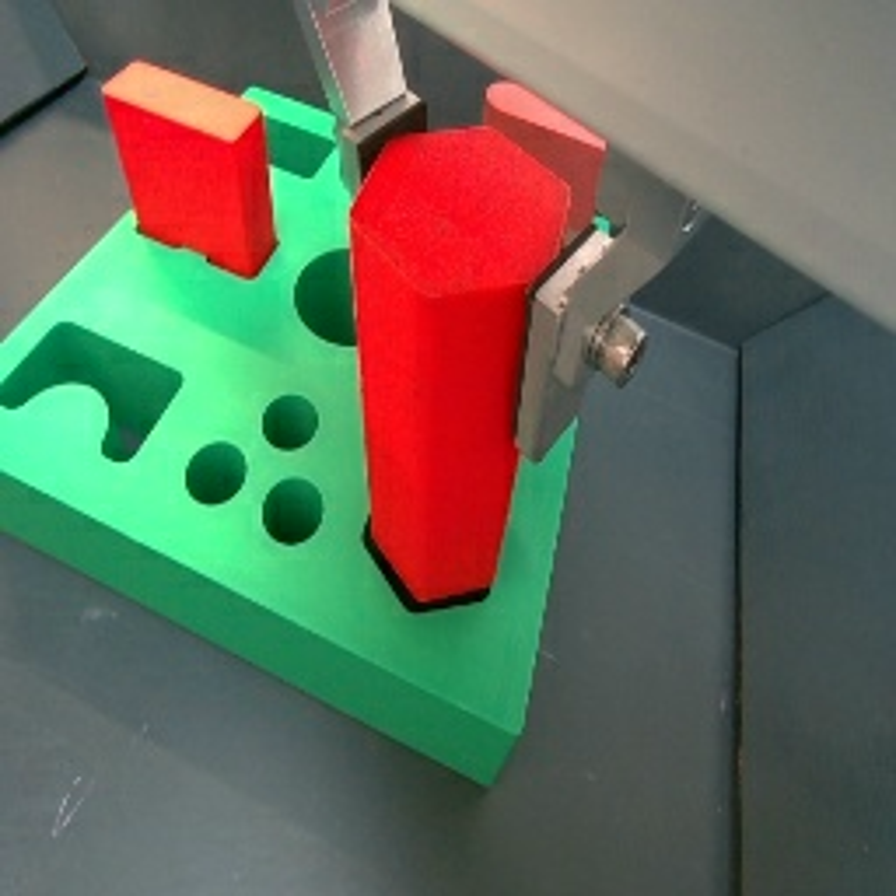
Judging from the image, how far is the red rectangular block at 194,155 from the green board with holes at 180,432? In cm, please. 8.9 centimetres
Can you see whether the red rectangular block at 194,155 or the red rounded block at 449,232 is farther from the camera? the red rectangular block
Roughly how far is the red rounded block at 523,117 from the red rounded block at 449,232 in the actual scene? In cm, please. 15.7 centimetres
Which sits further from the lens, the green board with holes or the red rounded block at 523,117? the red rounded block
